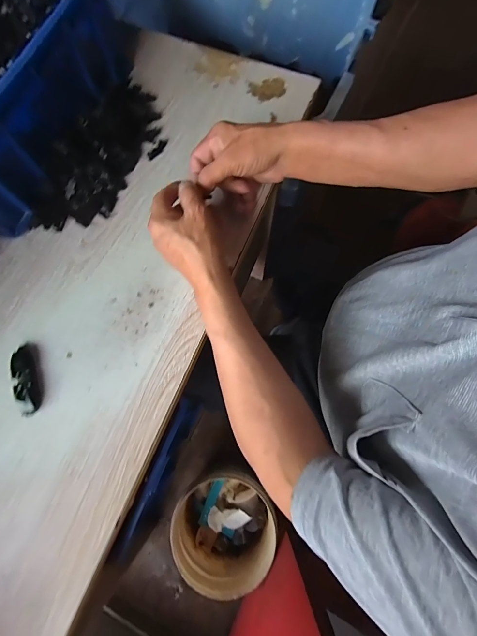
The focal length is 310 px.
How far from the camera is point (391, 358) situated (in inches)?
11.68

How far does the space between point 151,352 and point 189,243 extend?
0.468 ft

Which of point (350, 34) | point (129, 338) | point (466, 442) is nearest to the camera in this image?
point (466, 442)

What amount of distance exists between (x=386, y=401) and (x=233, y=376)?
147 millimetres

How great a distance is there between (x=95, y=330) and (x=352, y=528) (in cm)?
32.9

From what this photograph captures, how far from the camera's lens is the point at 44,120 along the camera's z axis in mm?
366

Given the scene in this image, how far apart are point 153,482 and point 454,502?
71.2 cm

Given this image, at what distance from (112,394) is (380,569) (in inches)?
11.64

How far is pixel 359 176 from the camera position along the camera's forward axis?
1.154 ft

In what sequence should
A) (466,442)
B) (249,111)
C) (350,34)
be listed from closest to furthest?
1. (466,442)
2. (249,111)
3. (350,34)

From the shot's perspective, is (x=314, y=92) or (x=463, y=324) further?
(x=314, y=92)

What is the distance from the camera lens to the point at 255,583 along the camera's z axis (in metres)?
0.80

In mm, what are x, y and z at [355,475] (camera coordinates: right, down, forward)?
(100, 135, 271)

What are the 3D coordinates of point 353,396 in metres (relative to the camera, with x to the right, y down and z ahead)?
(0.134, 0.092, 0.366)

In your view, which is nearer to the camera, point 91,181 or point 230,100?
point 91,181

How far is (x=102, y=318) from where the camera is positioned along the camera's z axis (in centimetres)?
38.1

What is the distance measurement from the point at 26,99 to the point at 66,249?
0.17m

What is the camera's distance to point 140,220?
1.345 ft

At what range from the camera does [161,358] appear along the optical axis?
0.37m

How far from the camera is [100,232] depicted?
1.329ft

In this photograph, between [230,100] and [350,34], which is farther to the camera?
[350,34]

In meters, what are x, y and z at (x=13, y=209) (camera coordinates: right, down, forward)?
(-0.285, -0.137, 0.381)

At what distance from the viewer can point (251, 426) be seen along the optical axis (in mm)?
304
